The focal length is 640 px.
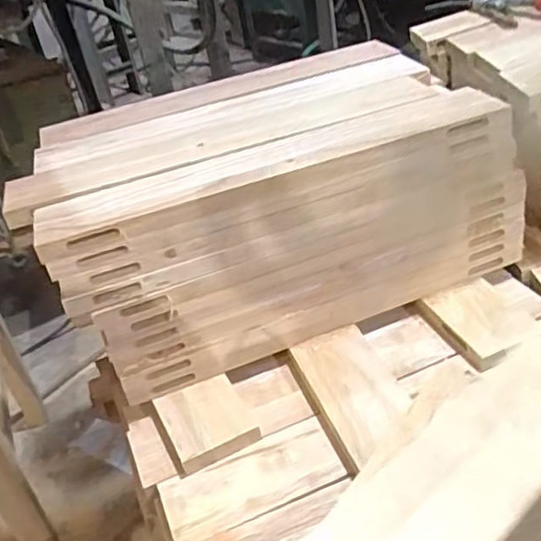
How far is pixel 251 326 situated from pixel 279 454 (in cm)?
13.4

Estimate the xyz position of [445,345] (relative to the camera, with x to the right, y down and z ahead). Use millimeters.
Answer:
(187, 80, 680)

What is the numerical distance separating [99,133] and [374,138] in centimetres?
34.4

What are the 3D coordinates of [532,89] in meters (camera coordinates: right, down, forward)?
(0.283, -0.196, 0.689)

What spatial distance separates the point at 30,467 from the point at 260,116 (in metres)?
0.690

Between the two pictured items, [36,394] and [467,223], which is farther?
[36,394]

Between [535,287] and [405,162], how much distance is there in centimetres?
25.9

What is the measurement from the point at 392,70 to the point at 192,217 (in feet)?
1.261

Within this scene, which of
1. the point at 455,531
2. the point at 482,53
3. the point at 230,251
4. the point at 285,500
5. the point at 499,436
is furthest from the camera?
the point at 482,53

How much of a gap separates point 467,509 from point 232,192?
333mm

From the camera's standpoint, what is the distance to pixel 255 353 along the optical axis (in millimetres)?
673

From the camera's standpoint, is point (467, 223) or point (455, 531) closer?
point (455, 531)

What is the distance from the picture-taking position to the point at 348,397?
614 millimetres

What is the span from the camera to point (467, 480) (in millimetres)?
417

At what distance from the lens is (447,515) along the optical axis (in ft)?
1.296

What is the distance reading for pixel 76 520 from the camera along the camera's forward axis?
942 mm

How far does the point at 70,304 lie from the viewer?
0.584 metres

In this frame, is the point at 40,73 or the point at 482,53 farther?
the point at 40,73

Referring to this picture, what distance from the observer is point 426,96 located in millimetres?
716

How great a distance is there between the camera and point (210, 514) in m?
0.546

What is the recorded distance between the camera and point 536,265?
0.780 m

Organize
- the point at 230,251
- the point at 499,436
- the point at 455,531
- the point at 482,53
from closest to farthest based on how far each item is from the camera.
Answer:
the point at 455,531
the point at 499,436
the point at 230,251
the point at 482,53

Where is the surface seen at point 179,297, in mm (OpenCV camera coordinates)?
(-88, 26, 615)
